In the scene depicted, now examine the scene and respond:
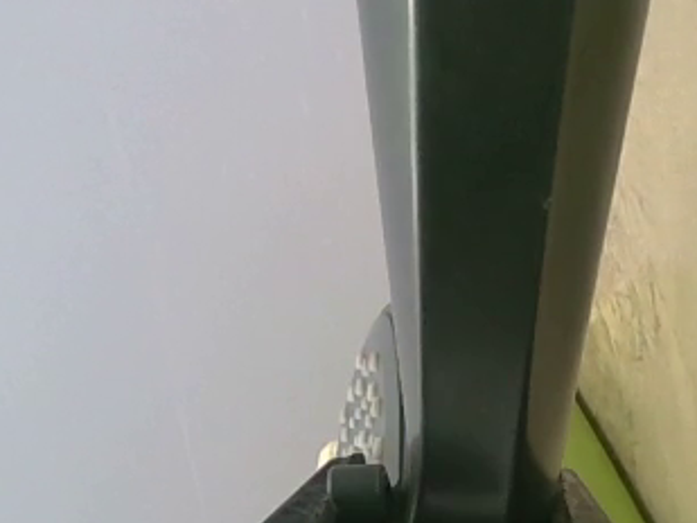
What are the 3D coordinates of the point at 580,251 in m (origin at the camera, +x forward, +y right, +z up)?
(0.079, 0.021, 0.001)

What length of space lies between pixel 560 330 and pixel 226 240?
59.3 cm

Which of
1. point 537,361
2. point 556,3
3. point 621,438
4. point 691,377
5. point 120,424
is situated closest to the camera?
point 556,3

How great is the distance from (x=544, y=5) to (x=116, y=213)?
0.63 m

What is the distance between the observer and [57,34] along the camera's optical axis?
2.204 ft

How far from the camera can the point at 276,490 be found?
0.66 metres

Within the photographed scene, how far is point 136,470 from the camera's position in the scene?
0.66 meters

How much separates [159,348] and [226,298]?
6.0cm

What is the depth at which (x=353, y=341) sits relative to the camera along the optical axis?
2.179 ft

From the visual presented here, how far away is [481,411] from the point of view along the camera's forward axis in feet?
0.30

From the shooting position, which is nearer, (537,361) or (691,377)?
(537,361)

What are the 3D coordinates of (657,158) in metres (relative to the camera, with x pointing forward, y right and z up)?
(0.256, 0.092, 0.031)

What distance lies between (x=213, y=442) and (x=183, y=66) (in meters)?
0.27

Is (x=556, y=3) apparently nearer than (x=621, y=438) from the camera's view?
Yes

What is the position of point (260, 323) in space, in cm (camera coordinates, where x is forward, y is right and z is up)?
(66.5, -6.3, -4.6)

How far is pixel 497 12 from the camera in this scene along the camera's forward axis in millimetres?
64

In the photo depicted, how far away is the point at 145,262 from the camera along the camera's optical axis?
2.186 ft

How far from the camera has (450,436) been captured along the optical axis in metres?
0.09

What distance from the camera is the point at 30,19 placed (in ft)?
2.20

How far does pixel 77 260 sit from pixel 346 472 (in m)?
0.57

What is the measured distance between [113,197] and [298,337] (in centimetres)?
16.3

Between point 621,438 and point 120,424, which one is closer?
point 621,438

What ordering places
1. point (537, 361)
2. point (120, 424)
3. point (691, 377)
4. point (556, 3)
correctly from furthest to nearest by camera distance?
point (120, 424), point (691, 377), point (537, 361), point (556, 3)
